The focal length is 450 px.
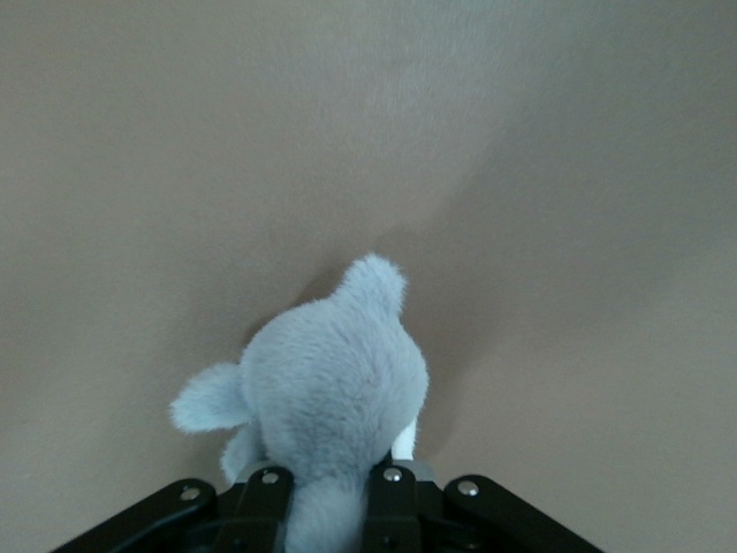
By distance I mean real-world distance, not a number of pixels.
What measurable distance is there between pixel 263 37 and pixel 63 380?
0.167 m

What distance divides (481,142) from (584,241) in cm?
5.8

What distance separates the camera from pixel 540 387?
194 millimetres

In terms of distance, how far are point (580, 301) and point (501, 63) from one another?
10.1 cm

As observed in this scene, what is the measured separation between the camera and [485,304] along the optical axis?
187 millimetres

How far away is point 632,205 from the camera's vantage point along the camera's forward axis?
0.585ft

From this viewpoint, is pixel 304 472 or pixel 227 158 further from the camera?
pixel 227 158

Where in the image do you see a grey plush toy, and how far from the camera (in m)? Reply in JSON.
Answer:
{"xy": [328, 392], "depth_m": 0.119}

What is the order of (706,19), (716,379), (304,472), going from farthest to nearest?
(716,379), (706,19), (304,472)

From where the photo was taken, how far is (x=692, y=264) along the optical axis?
0.598 ft

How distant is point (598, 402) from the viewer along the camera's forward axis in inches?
7.66

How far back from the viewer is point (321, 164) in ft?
0.581

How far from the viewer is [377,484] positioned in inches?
4.47

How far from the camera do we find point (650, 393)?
0.634 feet

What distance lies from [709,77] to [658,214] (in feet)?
0.175

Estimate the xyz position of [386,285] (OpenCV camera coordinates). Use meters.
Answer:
(0.005, 0.002, 0.154)

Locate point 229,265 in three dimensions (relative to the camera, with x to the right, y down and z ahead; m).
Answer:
(-0.058, -0.005, 0.183)
